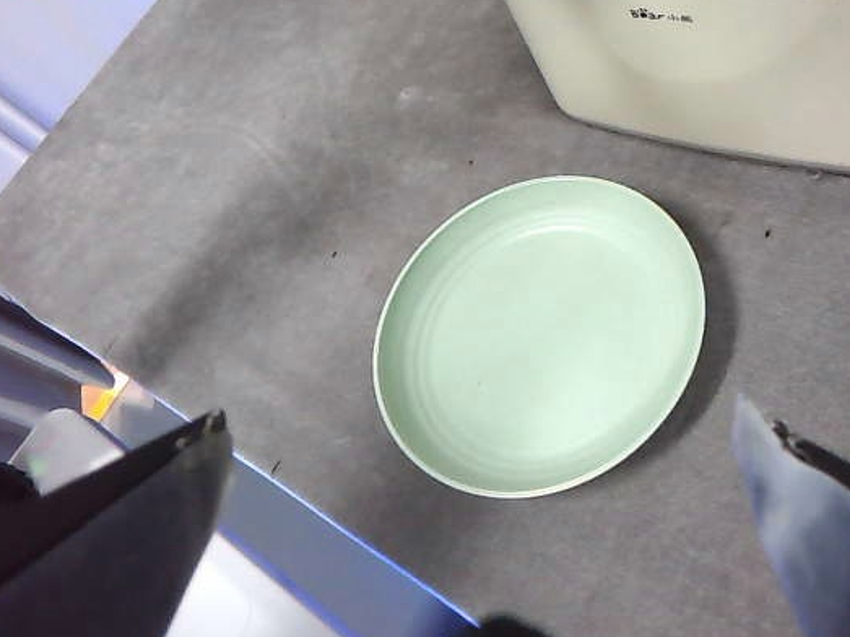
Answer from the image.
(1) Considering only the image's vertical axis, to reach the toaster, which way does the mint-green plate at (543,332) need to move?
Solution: up
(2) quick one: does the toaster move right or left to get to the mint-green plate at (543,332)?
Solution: left
